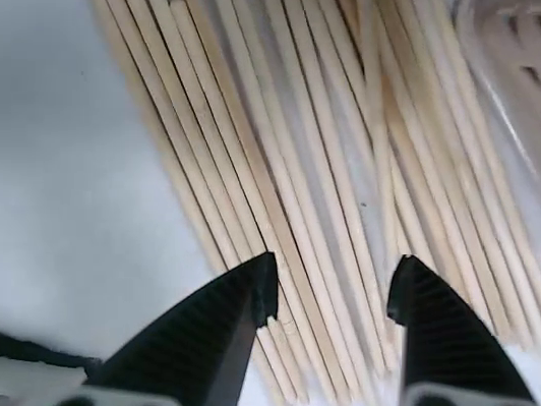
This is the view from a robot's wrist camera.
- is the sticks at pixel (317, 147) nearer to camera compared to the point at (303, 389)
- Yep.
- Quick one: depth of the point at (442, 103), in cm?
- The point at (442, 103) sits about 17.0 cm away.
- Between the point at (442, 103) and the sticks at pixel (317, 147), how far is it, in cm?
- 5.0 cm or so.
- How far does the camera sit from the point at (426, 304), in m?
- Roughly 0.106 m.
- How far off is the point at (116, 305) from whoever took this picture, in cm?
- Somewhere near 20.1 cm.
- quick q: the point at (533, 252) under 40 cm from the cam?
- Yep.
